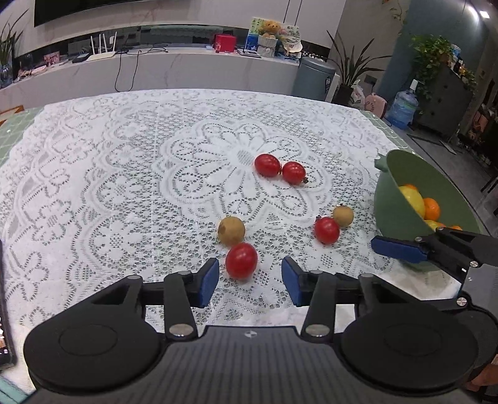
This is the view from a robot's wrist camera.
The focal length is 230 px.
> How far is the small red round fruit at (x=267, y=164) to the small tan-brown round fruit at (x=230, y=229) in inches? Use a full sentence.
The small tan-brown round fruit at (x=230, y=229) lies at a distance from the small red round fruit at (x=267, y=164) of about 4.7 inches.
> the small tan-brown round fruit at (x=230, y=229), width
Give it in inches. Use a full sentence.
The real-world width of the small tan-brown round fruit at (x=230, y=229) is close to 1.0 inches.
> For my lab report, what is the width of the small red round fruit at (x=267, y=164) in inches? Use a full sentence.
The small red round fruit at (x=267, y=164) has a width of 1.4 inches.
> How wide does the hand have to open to take the red cherry tomato at (x=241, y=261) in inches? Use a full sentence.
Edge to edge, the red cherry tomato at (x=241, y=261) spans 1.1 inches.
> Work out how far the red cherry tomato at (x=241, y=261) is from the green bowl at (x=396, y=219). Give it in inches. Use a full sentence.
The distance of the red cherry tomato at (x=241, y=261) from the green bowl at (x=396, y=219) is about 7.1 inches.
